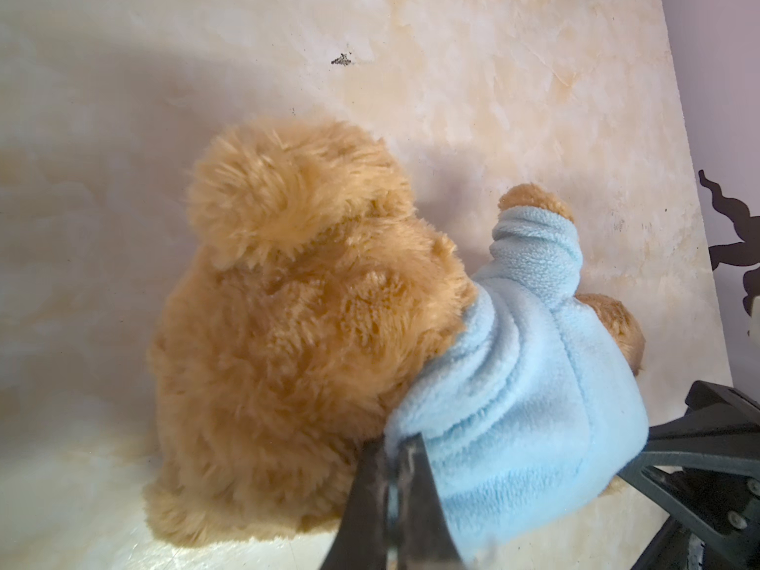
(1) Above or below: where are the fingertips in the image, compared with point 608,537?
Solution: In the image, the fingertips are above point 608,537.
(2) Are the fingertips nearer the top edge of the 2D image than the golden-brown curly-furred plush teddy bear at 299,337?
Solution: No.
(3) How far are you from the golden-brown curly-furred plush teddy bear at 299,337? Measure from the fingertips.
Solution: It measures 0.039 m.
